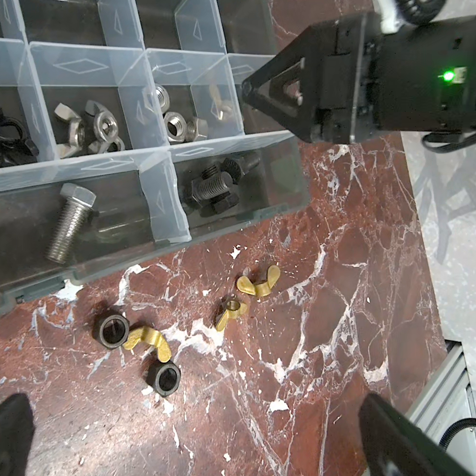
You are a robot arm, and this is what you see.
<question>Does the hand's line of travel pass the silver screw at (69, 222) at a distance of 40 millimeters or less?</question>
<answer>no</answer>
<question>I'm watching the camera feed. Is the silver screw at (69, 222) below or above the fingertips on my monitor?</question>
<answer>above</answer>
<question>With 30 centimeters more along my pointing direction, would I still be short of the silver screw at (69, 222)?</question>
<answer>no</answer>
